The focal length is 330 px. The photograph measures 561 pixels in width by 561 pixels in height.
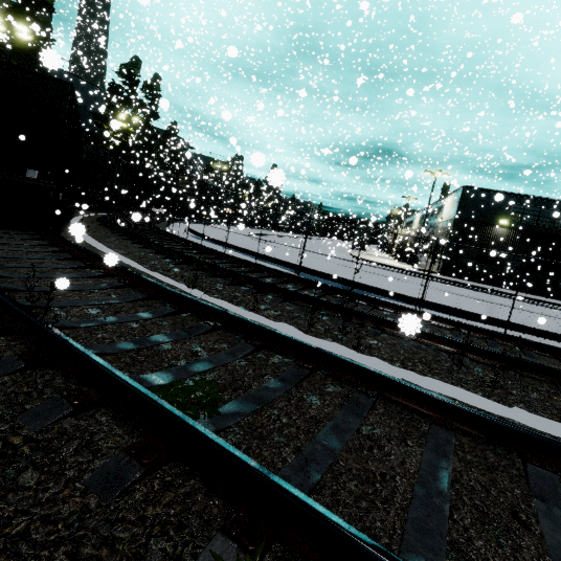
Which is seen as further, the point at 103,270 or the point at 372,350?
the point at 103,270

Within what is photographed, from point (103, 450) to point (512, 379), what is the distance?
17.7 feet

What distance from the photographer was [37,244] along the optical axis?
785 centimetres

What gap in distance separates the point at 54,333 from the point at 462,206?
31.8 metres

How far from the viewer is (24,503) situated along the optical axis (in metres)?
1.71

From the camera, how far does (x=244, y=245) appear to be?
19421 millimetres

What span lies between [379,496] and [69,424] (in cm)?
207

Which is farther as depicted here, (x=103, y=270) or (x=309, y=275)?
(x=309, y=275)

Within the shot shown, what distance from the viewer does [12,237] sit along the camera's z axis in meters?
8.24

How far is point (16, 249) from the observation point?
6.97m

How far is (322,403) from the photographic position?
3212 mm

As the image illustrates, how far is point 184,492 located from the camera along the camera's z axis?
1.90 m

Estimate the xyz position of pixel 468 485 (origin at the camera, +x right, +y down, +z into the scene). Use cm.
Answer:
(136, 148, 246)

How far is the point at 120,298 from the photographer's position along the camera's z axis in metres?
5.11

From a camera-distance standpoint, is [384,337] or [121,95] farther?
[121,95]

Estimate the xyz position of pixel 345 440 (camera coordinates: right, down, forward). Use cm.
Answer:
(52, 127, 269)

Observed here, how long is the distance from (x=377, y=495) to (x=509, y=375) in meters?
4.06

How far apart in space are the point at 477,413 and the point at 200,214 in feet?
127

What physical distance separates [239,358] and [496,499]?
2541 mm

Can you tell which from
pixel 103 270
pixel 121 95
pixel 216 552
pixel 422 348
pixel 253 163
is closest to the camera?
pixel 216 552

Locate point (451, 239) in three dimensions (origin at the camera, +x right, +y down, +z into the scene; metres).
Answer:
(14.95, -3.62, 29.05)

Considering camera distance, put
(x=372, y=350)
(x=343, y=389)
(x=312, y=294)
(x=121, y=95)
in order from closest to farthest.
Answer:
(x=343, y=389) → (x=372, y=350) → (x=312, y=294) → (x=121, y=95)

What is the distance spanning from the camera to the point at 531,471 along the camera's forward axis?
8.79 ft
